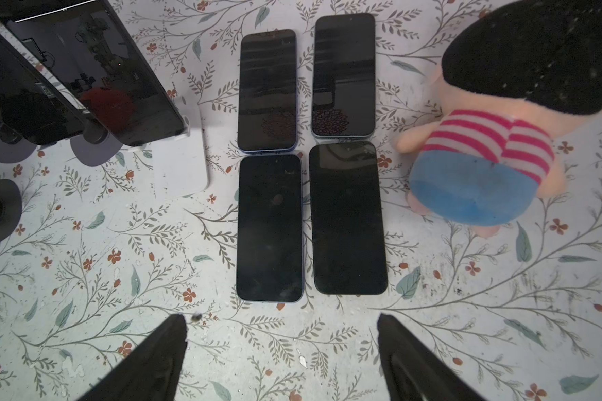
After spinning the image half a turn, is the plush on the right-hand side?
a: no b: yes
a
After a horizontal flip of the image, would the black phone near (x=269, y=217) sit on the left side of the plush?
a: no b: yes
a
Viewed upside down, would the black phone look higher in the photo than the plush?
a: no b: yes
b
